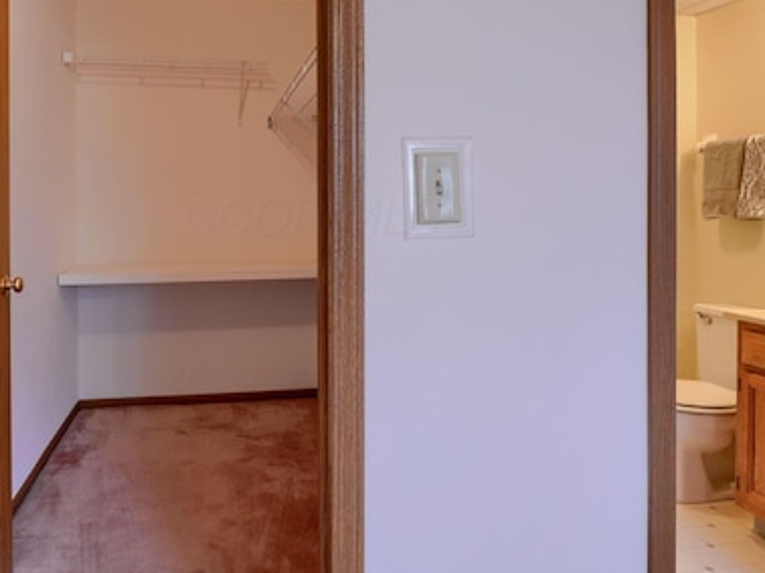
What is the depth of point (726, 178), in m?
2.71
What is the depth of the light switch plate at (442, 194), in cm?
91.3
